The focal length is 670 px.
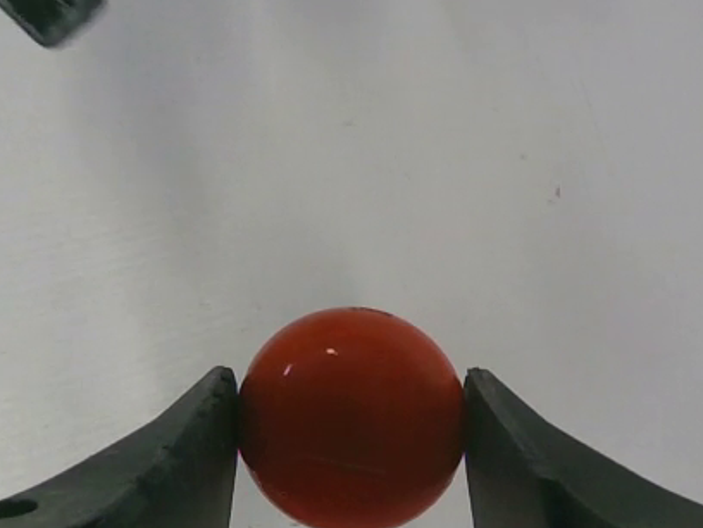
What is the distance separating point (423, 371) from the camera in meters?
0.132

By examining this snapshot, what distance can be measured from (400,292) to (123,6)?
0.665 feet

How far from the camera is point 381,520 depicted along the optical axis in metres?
0.136

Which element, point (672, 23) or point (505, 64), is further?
point (672, 23)

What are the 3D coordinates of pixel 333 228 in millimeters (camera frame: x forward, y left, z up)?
(346, 9, 18)

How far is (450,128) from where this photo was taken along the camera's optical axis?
367 millimetres

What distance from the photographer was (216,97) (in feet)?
1.142

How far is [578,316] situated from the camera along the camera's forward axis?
361 millimetres

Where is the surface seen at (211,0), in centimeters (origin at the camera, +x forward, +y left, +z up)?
(35.7, 7.3, 13.6)

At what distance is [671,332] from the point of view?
36.8 centimetres

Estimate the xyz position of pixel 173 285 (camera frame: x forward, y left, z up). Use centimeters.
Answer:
(32.7, 8.7, -1.1)

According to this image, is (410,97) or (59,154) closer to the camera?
(59,154)

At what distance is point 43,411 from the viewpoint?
307mm

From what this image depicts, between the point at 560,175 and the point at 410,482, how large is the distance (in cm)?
27.9

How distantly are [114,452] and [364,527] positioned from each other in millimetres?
62

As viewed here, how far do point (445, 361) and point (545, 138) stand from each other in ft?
0.887

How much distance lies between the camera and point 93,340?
1.037 ft

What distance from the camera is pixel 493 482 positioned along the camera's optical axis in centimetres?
11.7

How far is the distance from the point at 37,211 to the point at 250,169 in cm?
10.4

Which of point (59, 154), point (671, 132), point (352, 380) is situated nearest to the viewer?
point (352, 380)

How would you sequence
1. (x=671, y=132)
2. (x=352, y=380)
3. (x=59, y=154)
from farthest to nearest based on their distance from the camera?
(x=671, y=132) → (x=59, y=154) → (x=352, y=380)

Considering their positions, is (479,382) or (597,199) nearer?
(479,382)

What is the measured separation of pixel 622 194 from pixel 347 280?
0.167m
